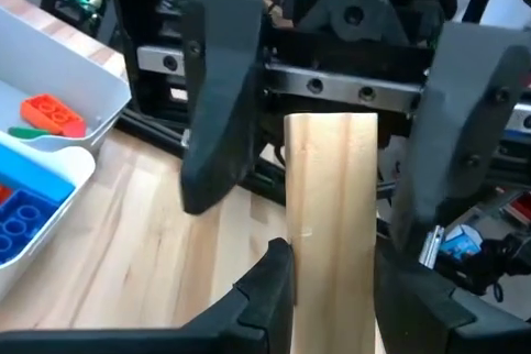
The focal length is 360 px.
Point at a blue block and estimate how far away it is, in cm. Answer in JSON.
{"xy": [4, 166], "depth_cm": 28.0}
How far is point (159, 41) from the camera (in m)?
0.149
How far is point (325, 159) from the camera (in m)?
0.102
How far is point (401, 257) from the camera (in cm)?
9.2
